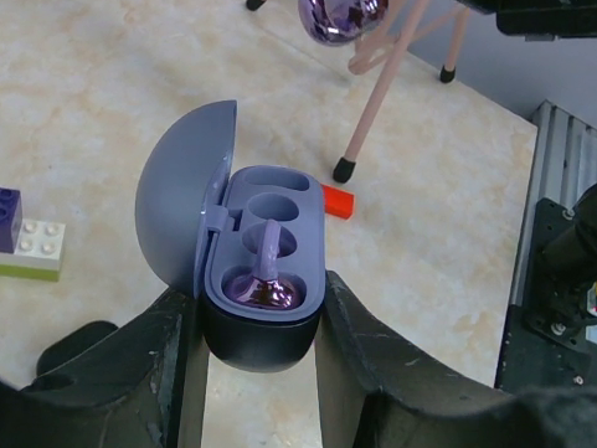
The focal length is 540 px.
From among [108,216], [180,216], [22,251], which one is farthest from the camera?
[108,216]

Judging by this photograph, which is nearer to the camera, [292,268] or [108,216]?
[292,268]

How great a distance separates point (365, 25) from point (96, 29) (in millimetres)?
568

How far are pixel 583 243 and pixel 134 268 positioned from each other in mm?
449

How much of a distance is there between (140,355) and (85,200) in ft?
1.381

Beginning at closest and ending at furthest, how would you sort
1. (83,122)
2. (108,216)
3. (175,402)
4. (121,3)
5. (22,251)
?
(175,402), (22,251), (108,216), (83,122), (121,3)

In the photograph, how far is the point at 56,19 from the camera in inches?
22.60

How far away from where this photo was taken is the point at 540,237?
646mm

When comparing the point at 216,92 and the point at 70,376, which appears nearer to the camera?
the point at 70,376

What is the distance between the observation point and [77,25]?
0.581 meters

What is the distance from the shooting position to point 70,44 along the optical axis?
56.1cm

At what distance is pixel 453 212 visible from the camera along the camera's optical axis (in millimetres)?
628

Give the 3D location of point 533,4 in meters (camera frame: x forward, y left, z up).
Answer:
(0.161, -0.069, 0.065)

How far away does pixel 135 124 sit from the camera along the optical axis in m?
0.534

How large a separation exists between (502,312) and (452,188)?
0.519 feet

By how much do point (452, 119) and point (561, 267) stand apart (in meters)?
0.241

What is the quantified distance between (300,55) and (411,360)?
2.129ft

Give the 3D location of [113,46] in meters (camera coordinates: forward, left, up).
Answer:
(0.583, 0.208, 0.199)

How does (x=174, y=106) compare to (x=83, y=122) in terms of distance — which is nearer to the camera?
(x=83, y=122)

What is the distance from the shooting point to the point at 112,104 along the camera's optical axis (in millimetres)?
537

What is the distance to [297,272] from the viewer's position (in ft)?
0.388

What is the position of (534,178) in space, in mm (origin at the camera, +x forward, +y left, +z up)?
(719, -305, 60)

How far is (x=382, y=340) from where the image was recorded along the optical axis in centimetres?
9.6
